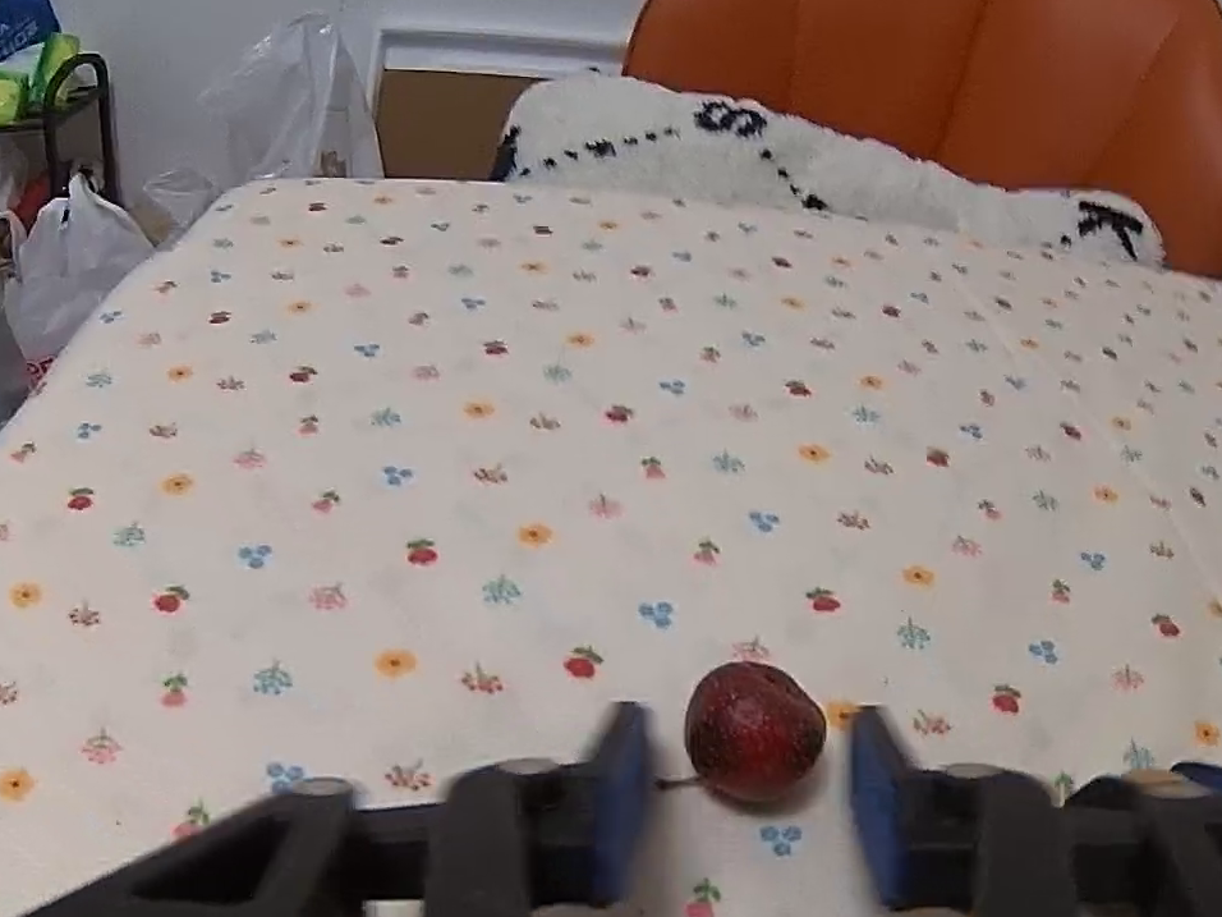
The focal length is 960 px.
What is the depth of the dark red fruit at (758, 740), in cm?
16.5
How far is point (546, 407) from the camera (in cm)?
24.7
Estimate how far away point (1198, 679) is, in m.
0.211
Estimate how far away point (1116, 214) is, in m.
0.603
